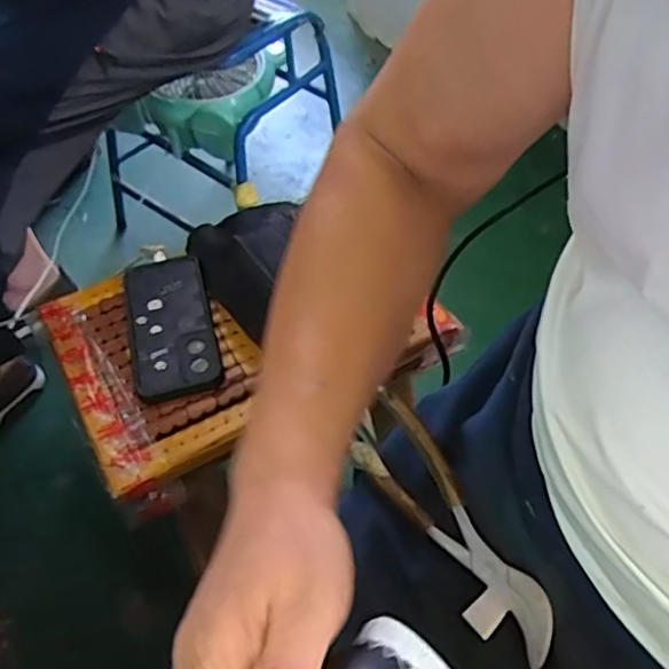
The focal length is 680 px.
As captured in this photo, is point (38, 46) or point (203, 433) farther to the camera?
point (38, 46)

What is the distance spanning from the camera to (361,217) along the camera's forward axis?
0.366 meters

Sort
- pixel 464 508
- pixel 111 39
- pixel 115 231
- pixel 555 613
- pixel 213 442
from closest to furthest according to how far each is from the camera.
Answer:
pixel 555 613, pixel 464 508, pixel 213 442, pixel 111 39, pixel 115 231

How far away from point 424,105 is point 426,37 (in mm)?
34

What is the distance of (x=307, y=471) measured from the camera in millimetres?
295

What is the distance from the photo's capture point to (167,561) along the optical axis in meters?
1.013

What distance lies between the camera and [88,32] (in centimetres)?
93.0

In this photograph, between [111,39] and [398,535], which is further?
[111,39]

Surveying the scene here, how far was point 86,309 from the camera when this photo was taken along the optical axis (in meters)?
0.683

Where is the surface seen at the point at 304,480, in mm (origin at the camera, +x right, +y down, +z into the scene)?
(-13, 63, 293)

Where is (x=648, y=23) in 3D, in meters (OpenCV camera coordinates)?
(0.103, -0.102, 0.222)

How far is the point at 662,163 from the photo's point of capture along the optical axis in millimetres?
242

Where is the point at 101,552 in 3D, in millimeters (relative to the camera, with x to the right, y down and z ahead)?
(-350, 328, 1016)

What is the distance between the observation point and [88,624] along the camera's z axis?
95.1cm

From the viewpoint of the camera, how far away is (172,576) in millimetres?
1004

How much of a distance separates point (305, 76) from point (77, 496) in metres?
0.778

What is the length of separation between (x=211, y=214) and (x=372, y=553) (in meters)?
1.278

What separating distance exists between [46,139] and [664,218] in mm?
843

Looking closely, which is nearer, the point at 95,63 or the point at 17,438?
the point at 95,63

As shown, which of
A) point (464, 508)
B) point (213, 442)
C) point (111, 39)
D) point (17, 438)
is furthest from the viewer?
point (17, 438)

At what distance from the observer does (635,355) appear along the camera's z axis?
287 mm

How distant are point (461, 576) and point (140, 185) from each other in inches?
52.18

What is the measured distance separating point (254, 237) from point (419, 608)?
36.0 centimetres
